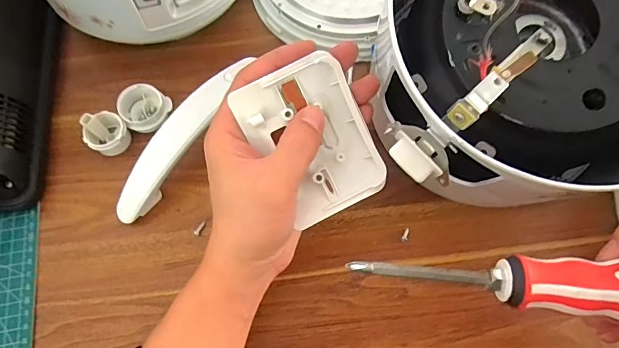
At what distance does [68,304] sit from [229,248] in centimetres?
16.4

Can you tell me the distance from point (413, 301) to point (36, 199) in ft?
1.053

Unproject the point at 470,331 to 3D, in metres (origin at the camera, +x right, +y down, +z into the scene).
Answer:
(0.125, 0.122, 0.318)

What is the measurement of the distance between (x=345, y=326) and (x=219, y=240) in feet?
0.416

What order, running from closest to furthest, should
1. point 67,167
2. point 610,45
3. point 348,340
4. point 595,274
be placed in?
point 595,274
point 610,45
point 348,340
point 67,167

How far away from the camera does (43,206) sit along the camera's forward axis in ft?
1.140

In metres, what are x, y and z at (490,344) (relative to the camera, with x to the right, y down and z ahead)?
(0.138, 0.130, 0.314)

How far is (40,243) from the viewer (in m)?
0.338

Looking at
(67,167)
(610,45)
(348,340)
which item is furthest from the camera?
(67,167)

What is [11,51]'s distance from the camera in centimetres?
36.2

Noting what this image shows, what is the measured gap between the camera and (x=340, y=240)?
0.339 metres

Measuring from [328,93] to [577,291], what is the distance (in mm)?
174

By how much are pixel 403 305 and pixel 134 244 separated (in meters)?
0.223

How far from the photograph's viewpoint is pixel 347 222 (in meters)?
0.345

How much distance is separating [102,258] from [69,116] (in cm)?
14.0

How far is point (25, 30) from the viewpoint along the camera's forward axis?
373 millimetres

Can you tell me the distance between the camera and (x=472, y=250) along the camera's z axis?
33.8cm

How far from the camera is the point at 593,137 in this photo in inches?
13.13

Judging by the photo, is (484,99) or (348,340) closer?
(484,99)

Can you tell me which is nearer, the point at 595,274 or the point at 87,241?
the point at 595,274

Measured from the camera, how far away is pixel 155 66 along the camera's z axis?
403mm

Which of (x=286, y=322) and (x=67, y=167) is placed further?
(x=67, y=167)

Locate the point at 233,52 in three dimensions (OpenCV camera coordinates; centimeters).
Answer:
(-7.6, -12.2, 41.0)
